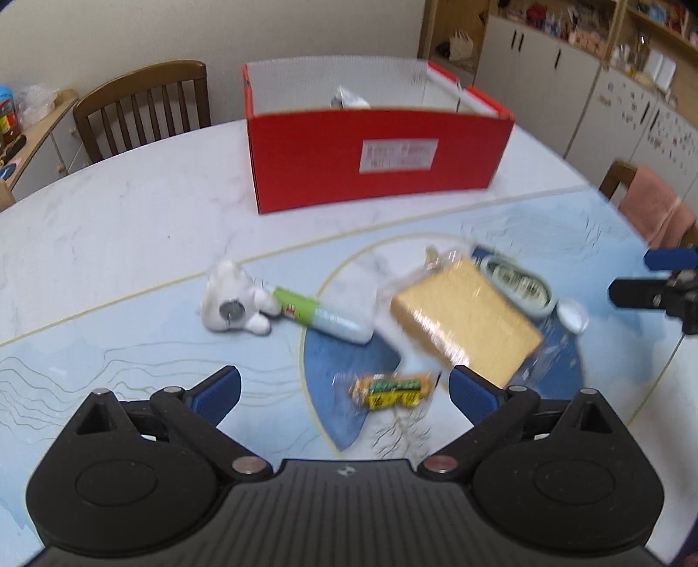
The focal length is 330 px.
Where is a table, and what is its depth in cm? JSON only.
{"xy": [109, 227], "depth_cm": 30.5}
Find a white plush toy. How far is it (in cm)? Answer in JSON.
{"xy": [234, 301], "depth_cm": 22.0}
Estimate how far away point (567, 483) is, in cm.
4.5
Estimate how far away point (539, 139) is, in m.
1.840
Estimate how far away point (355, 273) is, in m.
0.284
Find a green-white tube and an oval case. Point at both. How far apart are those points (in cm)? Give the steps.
Green-white tube: pixel (321, 314), depth: about 23.5 cm
Oval case: pixel (517, 286), depth: about 26.9 cm
Gap across the image: about 17.7 cm
Depth gap = 26.9 - 23.5 = 3.4 cm
Total distance = sqrt(gap across the image^2 + depth gap^2) = sqrt(17.7^2 + 3.4^2) = 18.0 cm
